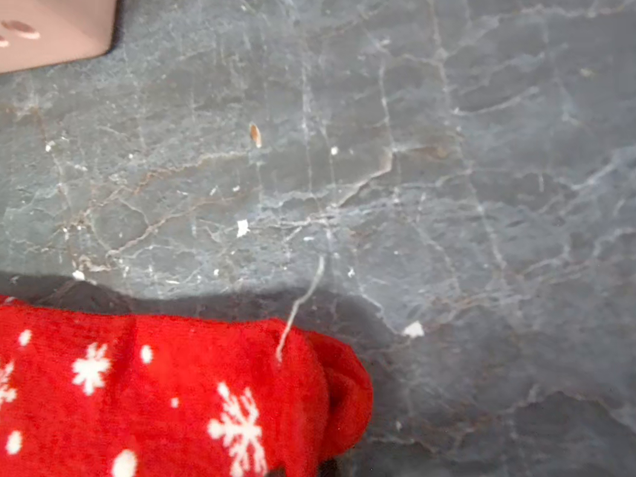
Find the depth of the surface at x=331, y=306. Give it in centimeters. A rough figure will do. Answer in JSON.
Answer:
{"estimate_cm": 10}
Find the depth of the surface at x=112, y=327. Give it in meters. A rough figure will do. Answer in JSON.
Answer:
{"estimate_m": 0.12}
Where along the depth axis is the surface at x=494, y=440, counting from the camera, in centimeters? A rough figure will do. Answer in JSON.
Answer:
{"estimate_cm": 9}
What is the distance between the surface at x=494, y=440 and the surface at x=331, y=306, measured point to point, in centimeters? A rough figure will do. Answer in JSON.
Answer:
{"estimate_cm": 5}
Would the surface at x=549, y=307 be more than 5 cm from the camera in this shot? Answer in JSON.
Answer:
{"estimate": true}
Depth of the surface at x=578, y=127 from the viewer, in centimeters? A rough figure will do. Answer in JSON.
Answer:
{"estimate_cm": 9}
